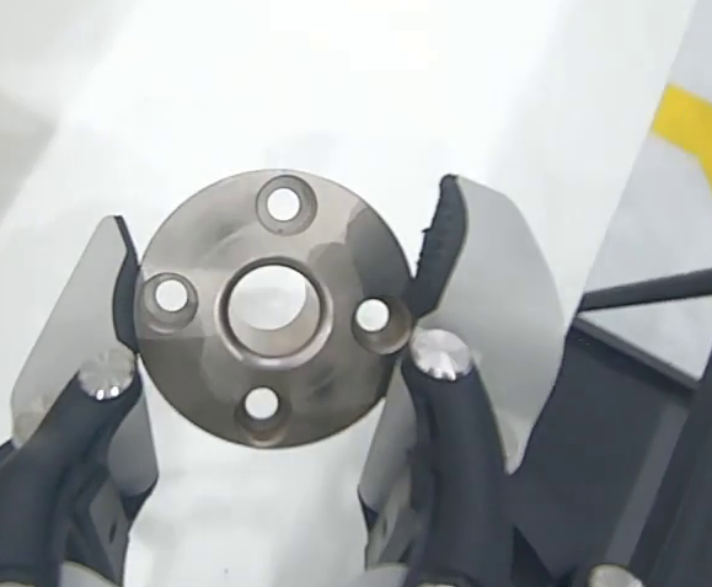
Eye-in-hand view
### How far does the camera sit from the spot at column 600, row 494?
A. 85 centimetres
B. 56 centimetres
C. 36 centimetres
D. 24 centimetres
A

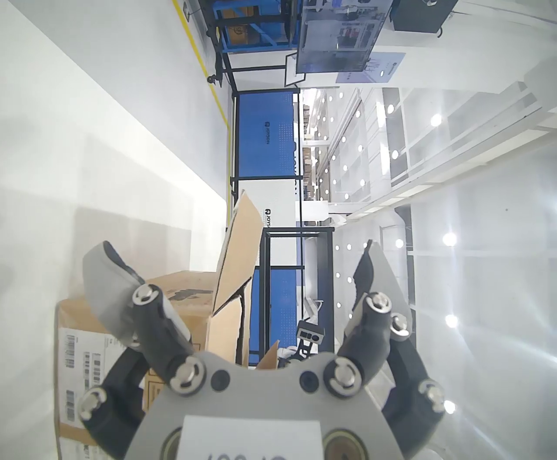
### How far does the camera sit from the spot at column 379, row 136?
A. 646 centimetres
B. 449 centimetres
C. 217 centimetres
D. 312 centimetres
B

